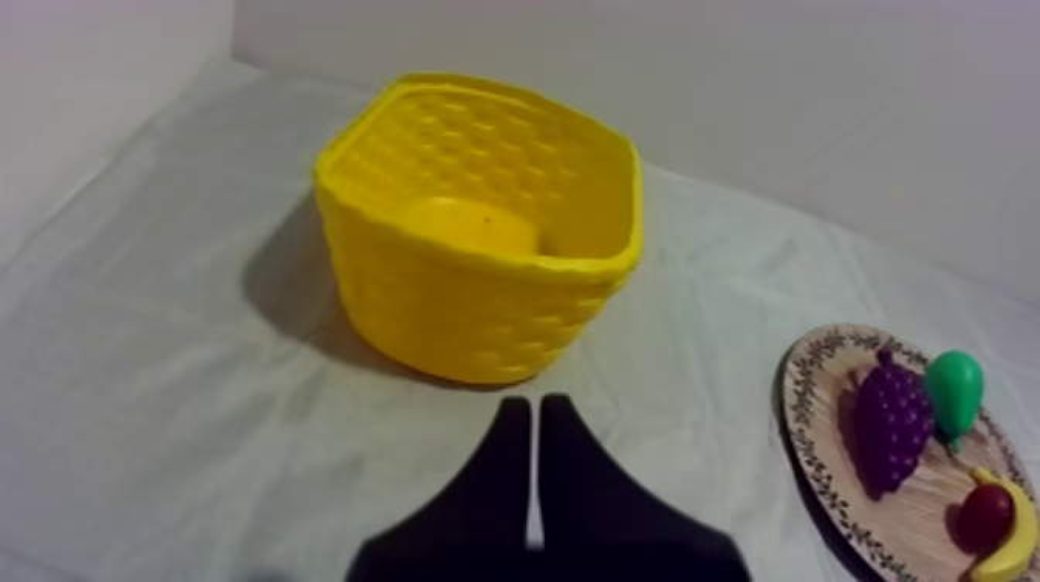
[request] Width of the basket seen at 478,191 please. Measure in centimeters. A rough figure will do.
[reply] Roughly 17 centimeters
